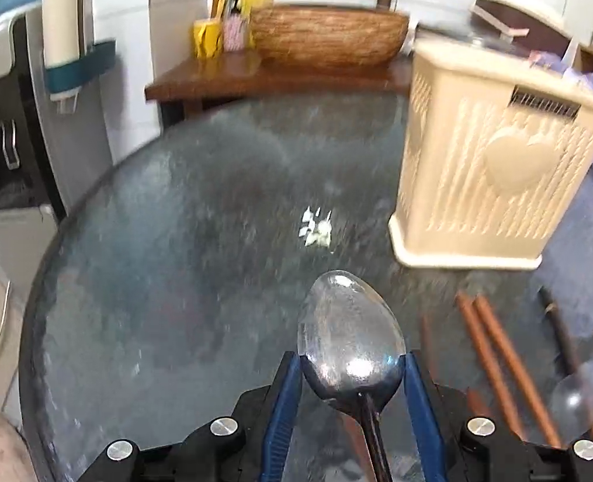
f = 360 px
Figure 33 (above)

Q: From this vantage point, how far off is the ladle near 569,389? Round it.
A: The photo places the ladle near 569,389 at a depth of 0.17 meters.
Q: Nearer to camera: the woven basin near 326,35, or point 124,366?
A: Of the woven basin near 326,35 and point 124,366, the one in front from the camera's view is point 124,366.
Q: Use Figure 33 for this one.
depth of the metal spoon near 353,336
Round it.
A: The camera sees the metal spoon near 353,336 at a depth of 0.12 meters.
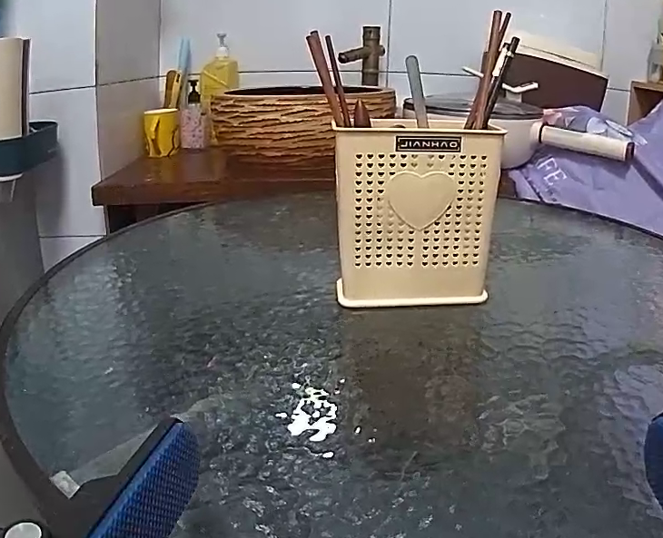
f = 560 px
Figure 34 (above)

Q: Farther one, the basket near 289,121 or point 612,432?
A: Between point 612,432 and the basket near 289,121, the one that lies farther from the camera is the basket near 289,121.
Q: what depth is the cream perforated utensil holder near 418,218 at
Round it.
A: Relative to the camera, the cream perforated utensil holder near 418,218 sits at a depth of 0.46 meters.
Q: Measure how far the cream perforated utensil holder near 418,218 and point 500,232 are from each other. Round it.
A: The straight-line distance between the cream perforated utensil holder near 418,218 and point 500,232 is 0.27 meters.
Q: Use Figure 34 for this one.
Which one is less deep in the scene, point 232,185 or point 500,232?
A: Looking at point 232,185 and point 500,232, what sits nearer the lens is point 500,232.
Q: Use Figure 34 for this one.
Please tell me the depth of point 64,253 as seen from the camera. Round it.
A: From where the picture was taken, point 64,253 is about 1.10 meters away.
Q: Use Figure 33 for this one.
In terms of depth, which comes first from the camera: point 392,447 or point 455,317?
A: Of point 392,447 and point 455,317, nearest the camera position is point 392,447.
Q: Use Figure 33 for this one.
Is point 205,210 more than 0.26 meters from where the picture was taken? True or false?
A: True
